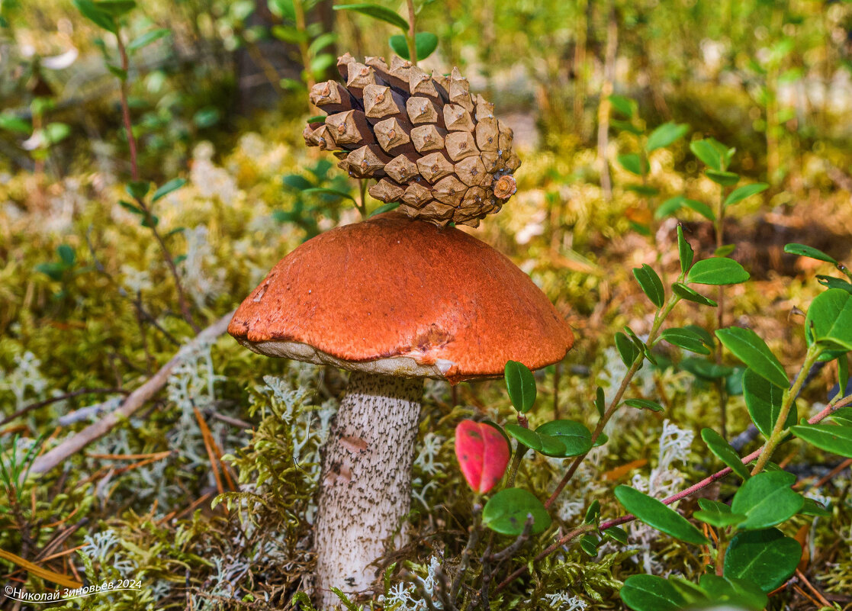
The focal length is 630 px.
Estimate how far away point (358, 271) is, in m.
0.146
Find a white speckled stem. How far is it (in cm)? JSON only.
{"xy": [364, 481], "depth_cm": 17.1}
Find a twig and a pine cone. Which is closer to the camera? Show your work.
Twig: at (136, 177), depth ≈ 23.4 cm
Pine cone: at (416, 139), depth ≈ 14.3 cm
Depths: 14.3 < 23.4
Closer: pine cone
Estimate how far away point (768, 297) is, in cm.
32.3
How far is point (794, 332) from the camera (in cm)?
29.9
